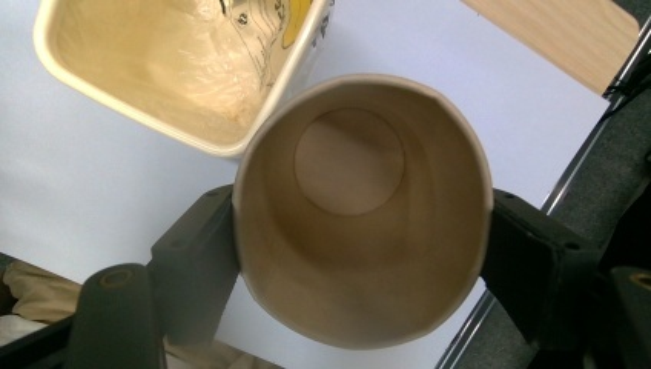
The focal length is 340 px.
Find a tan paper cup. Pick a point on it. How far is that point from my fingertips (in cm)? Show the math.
Where the fingertips would meet: at (351, 203), depth ≈ 11.2 cm
Tan paper cup: at (363, 199), depth ≈ 17.6 cm
Forward = object depth − fingertip depth = 17.6 − 11.2 = 6.4 cm
Right of the fingertips ≈ 1.1 cm
Down from the fingertips ≈ 0.1 cm
Straight-line distance = √(forward² + right² + down²) = √(6.4² + 1.1² + 0.1²) = 6.5 cm
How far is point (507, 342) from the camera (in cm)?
139.3
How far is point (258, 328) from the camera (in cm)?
42.9
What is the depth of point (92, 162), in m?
0.369
